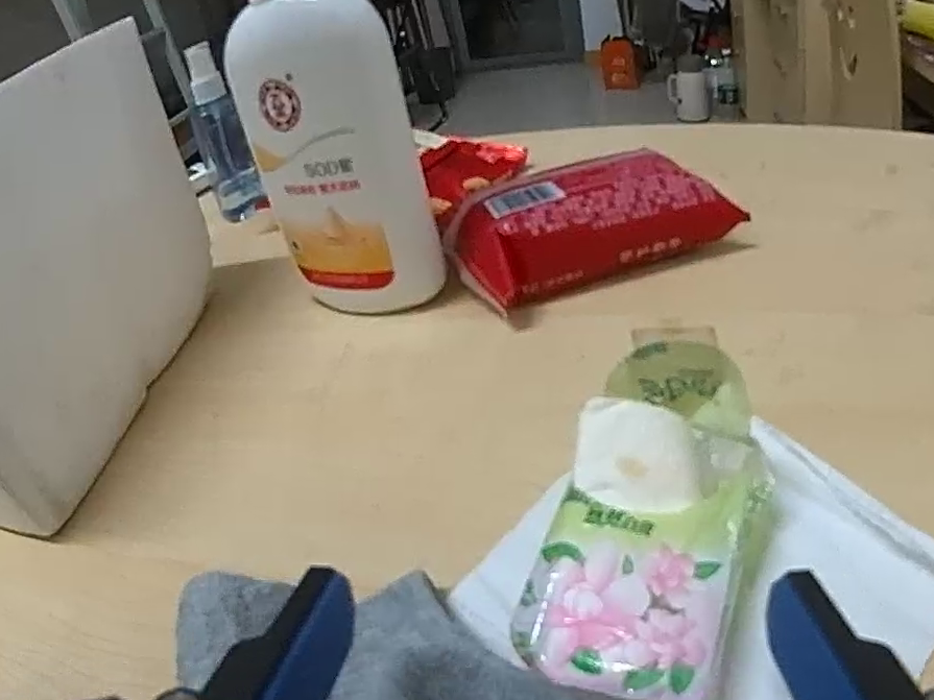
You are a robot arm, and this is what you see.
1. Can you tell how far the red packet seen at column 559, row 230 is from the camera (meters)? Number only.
0.24
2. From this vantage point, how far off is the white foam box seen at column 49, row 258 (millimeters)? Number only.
187
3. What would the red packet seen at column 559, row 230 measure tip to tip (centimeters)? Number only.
11
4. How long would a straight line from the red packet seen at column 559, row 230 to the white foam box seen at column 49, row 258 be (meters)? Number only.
0.21
